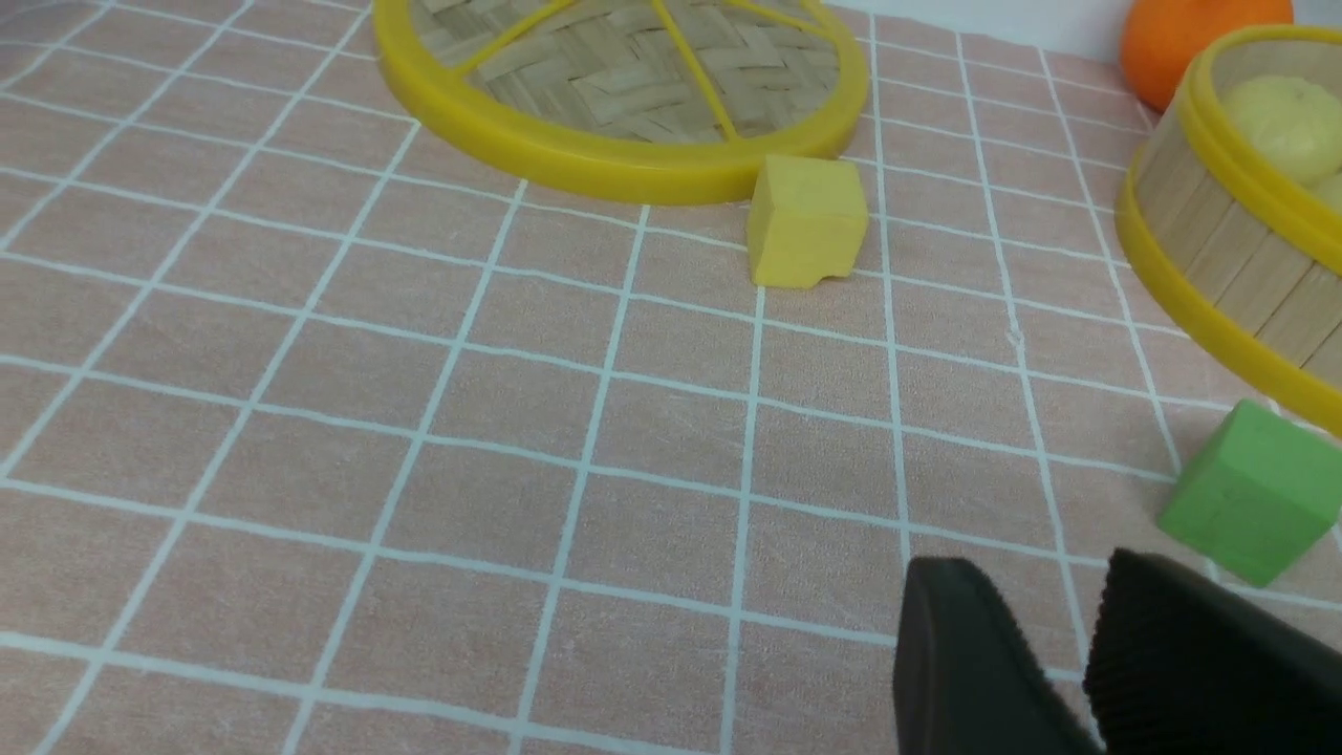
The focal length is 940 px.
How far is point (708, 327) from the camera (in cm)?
32.5
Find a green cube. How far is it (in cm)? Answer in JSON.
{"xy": [1249, 493], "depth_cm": 27.4}
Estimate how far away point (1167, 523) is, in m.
0.295
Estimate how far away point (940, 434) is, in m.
0.309
